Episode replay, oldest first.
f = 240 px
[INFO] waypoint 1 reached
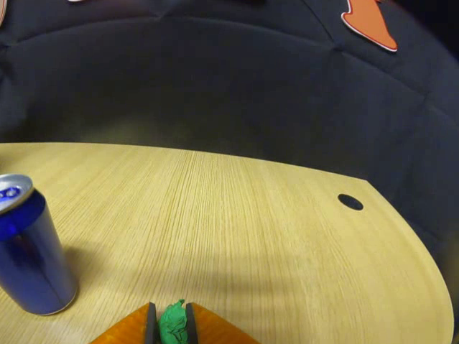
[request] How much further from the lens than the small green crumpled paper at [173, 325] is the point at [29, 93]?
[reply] 9.4 inches
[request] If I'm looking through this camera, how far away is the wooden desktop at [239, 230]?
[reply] 9.9 inches
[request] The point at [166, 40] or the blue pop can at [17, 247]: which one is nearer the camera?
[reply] the blue pop can at [17, 247]
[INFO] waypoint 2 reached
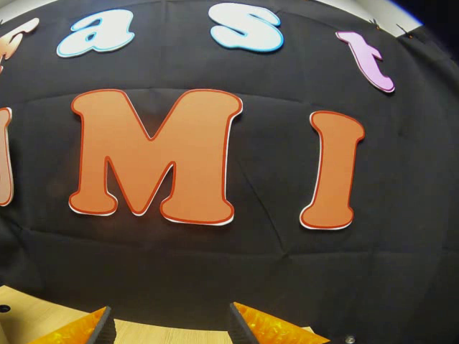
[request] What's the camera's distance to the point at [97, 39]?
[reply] 17.1 inches
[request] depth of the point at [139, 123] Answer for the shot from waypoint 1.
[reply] 16.6 inches
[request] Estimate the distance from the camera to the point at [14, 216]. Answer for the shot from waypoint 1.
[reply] 2.9 inches
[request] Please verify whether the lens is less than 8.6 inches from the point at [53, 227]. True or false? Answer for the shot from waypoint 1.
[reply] true
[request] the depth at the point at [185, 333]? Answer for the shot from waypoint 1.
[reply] 3.8 inches
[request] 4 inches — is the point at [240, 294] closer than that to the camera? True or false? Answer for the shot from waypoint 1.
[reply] false
